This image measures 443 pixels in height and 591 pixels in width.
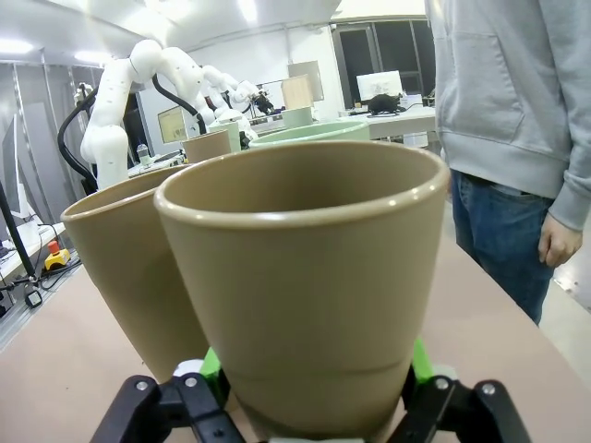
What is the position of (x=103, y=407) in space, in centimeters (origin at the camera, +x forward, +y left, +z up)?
(22.3, 16.4, -15.0)

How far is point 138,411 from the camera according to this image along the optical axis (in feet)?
0.249

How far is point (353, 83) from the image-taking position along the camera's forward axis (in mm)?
5940

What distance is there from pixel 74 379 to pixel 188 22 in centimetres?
514.5

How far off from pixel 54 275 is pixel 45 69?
12.782 feet

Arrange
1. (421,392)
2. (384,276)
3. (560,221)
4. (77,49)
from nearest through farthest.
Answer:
1. (384,276)
2. (421,392)
3. (560,221)
4. (77,49)

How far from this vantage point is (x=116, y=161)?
0.941 m

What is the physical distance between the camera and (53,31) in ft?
8.375

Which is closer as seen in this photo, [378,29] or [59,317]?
[59,317]

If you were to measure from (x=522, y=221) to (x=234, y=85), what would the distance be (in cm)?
241.4

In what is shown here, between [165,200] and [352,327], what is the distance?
50 millimetres

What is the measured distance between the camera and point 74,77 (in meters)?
3.684

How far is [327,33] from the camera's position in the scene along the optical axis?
5478mm

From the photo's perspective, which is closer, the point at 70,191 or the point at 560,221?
the point at 560,221

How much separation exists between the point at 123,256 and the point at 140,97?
221.00 inches

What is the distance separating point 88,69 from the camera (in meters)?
3.992

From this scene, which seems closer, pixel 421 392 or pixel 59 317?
pixel 421 392

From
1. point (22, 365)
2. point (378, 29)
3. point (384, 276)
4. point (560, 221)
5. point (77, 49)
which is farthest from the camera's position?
point (378, 29)

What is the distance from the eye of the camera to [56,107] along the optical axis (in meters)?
3.373

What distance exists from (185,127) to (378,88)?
10.113 feet

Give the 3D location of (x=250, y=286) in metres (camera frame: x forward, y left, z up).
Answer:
(0.063, 0.009, -0.011)

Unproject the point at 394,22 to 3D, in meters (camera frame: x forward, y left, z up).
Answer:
(5.521, -1.994, 4.200)

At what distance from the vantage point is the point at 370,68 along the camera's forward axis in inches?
231.27
